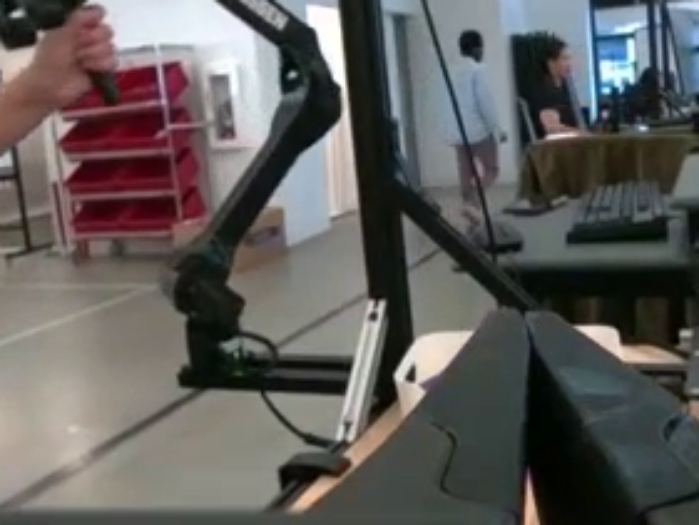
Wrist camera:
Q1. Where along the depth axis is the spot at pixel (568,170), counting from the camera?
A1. about 1.9 metres

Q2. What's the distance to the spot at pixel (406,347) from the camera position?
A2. about 0.9 metres

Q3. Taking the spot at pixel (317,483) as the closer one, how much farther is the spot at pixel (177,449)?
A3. about 2.2 metres

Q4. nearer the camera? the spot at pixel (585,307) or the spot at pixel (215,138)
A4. the spot at pixel (585,307)

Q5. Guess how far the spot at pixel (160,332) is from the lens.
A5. about 4.3 metres

